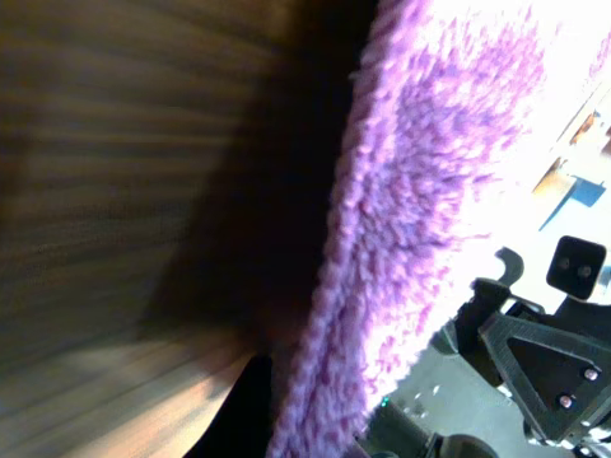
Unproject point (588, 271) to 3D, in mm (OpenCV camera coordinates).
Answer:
(200, 30, 307)

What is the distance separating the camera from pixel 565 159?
115.1cm

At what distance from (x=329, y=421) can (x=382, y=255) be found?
3.0cm

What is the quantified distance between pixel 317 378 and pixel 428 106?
53 mm

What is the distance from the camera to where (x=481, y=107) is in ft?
0.27

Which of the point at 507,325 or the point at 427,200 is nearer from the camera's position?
the point at 427,200

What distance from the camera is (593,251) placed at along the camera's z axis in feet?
1.01

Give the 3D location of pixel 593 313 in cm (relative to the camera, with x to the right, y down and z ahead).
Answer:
(19.9, 5.9, 30.1)

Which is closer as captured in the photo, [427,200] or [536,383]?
[427,200]

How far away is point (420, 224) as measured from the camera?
8.0cm

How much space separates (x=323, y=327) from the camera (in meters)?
0.08

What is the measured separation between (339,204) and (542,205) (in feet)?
4.29

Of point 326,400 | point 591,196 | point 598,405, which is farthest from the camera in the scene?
point 591,196

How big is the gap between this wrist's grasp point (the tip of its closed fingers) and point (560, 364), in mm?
221

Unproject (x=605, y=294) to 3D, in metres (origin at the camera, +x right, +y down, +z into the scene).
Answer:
(0.206, 0.045, 0.299)

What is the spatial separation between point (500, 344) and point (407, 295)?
205mm

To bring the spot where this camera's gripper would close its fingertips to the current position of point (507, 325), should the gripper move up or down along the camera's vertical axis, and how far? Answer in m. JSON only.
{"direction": "down", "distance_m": 0.023}

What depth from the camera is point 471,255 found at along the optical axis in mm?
82

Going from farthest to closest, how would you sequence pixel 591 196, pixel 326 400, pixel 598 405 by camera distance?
pixel 591 196 → pixel 598 405 → pixel 326 400

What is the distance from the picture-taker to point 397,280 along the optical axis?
0.08 m

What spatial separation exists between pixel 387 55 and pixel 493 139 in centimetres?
3.0

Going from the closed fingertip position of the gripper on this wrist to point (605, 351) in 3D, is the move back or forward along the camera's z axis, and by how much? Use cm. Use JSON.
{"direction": "forward", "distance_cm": 14.8}

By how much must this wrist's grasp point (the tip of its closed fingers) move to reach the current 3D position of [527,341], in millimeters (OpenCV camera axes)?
(137, 32, 156)

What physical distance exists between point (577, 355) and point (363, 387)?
23.0 cm

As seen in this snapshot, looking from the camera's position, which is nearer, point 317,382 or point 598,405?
point 317,382

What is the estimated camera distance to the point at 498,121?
0.08m

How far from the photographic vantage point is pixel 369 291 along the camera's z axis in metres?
0.08
